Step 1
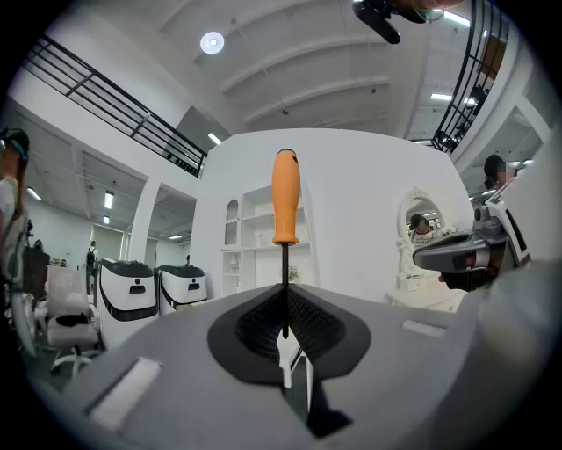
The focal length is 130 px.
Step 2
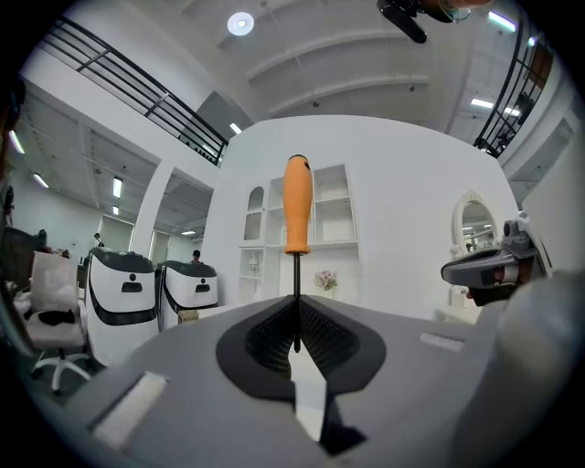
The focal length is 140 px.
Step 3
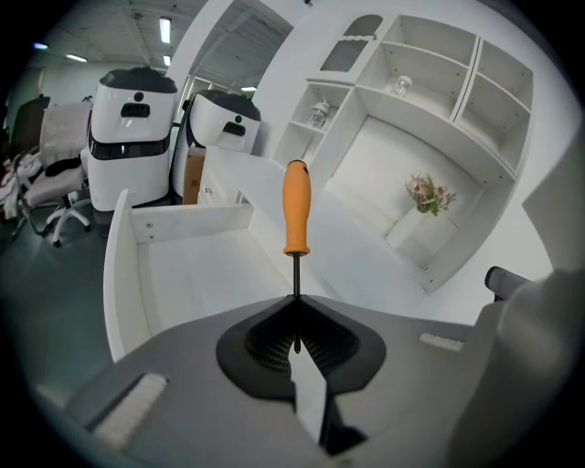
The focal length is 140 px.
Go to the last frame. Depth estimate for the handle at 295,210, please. about 0.12 m
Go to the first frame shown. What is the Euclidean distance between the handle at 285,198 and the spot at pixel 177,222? about 5.00 m
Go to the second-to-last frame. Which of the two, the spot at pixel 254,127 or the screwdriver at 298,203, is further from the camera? the spot at pixel 254,127
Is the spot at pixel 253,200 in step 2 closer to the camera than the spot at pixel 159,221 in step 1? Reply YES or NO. YES
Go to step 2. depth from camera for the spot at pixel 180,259 about 5.22 m
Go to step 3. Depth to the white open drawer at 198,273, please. about 0.24 m
